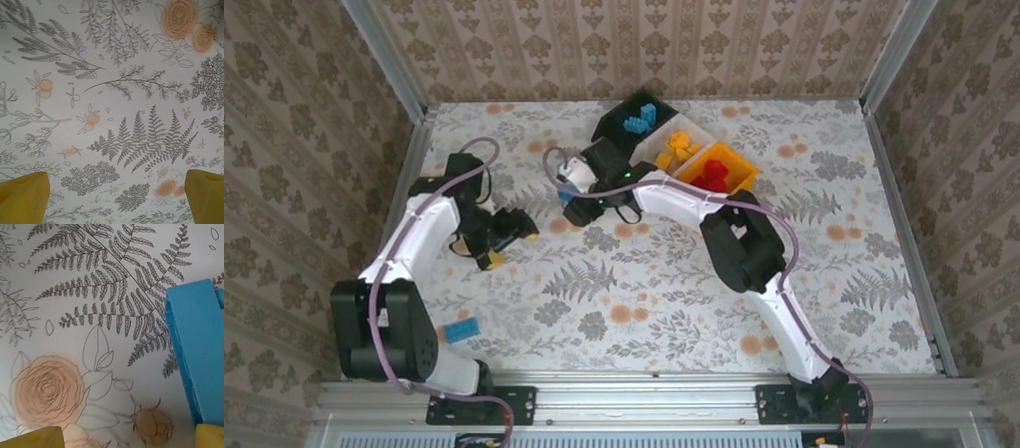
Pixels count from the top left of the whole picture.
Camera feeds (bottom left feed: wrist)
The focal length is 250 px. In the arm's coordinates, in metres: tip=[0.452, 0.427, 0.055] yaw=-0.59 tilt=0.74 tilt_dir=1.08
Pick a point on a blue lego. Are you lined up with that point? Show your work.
Blue lego: at (212, 357)
Spot straight below the gripper: (134, 432)
Error right in the image ≈ 0.032 m
Error up in the image ≈ 0.029 m
Image right, in the arm's axes = (cos(yaw), sin(yaw)) = (cos(-0.59), sin(-0.59)) = (0.831, -0.556)
Image up, in the arm's axes = (-sin(yaw), cos(yaw)) = (0.556, 0.831)
Move = error right × image right + error up × image up = 0.032 × (0.831, -0.556) + 0.029 × (0.556, 0.831) = (0.043, 0.006) m
Target = tip + move = (0.452, 0.427) + (0.043, 0.006) = (0.495, 0.433) m
Distance to move = √(0.043² + 0.006²) = 0.043 m
Lined up (within 0.02 m)? 0.043 ≥ 0.02, so no
